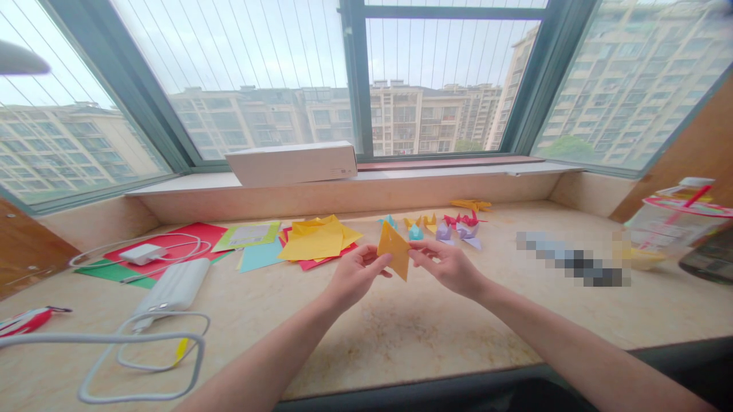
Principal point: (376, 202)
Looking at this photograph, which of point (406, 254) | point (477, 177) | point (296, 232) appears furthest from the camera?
point (477, 177)

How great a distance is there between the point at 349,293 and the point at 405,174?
20.35 inches

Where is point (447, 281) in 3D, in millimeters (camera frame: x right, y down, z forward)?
(102, 149, 259)

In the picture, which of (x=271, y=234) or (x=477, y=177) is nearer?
(x=271, y=234)

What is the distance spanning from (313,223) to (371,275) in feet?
1.129

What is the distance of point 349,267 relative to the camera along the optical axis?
0.890 ft

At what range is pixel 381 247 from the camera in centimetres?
30.3

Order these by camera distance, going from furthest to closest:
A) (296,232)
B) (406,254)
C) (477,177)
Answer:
(477,177) > (296,232) > (406,254)

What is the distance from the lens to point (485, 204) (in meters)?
0.650

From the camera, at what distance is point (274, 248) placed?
47.0cm

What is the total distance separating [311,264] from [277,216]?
349 mm

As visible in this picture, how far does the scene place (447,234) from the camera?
47.8cm

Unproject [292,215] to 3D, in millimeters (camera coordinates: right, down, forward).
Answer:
(-306, 64, 666)

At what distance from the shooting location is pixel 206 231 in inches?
23.39

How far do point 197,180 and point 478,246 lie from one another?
102.7 cm

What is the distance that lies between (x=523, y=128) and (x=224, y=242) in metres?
1.301

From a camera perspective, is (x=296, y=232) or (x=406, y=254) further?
(x=296, y=232)

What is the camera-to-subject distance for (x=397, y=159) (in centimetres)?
84.0

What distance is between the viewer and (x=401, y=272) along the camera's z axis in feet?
0.999

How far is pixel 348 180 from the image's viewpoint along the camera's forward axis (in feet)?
1.980

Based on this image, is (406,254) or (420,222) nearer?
(406,254)

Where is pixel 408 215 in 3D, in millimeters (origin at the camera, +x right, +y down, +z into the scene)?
(117, 62, 657)

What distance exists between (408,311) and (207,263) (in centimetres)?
45.9
